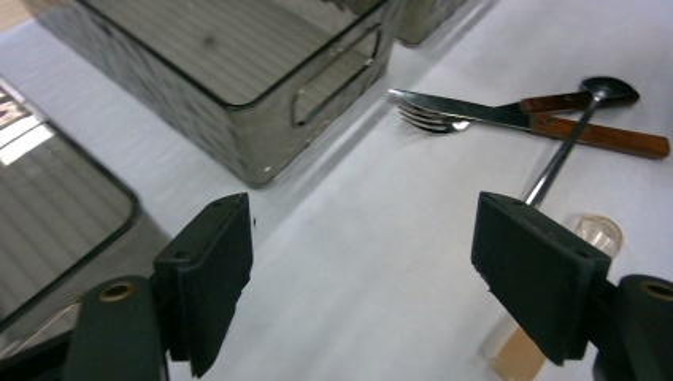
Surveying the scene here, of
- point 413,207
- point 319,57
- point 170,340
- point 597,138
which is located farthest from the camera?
point 597,138

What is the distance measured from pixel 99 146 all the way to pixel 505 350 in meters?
0.272

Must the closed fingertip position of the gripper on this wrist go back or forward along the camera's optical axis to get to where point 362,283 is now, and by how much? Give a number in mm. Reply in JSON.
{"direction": "forward", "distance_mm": 82}

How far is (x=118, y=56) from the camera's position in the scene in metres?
0.205

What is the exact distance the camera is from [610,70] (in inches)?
11.70

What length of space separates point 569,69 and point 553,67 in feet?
0.045

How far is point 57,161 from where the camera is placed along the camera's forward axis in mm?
217

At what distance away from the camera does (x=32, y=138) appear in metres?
0.223

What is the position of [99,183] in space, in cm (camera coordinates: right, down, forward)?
(-14.6, -0.5, 21.1)

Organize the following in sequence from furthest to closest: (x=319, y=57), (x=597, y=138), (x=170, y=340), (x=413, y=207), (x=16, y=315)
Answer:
(x=597, y=138) > (x=413, y=207) > (x=319, y=57) > (x=16, y=315) > (x=170, y=340)

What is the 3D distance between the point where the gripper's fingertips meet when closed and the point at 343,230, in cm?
9.8

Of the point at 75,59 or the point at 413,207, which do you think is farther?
the point at 75,59

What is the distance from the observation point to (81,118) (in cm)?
23.8

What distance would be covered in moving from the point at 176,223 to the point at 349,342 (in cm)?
12.1

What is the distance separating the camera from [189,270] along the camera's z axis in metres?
0.065

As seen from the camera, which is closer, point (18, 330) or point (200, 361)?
point (200, 361)

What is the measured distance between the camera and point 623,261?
212 millimetres

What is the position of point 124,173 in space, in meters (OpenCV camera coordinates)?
(-0.136, -0.011, 0.219)

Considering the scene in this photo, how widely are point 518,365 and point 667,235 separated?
0.487 feet

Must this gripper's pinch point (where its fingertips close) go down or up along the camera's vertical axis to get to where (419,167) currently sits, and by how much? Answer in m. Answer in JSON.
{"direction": "up", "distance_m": 0.023}

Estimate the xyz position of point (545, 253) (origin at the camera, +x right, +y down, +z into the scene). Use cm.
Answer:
(4.5, 1.3, 7.4)

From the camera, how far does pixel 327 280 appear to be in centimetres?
19.5

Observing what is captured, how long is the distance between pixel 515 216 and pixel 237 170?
0.167m

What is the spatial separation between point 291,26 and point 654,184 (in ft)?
0.991

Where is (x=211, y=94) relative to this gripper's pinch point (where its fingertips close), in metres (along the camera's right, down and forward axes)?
(-0.066, -0.051, 0.042)

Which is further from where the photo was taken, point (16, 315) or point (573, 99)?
point (573, 99)

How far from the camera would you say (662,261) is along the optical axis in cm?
21.4
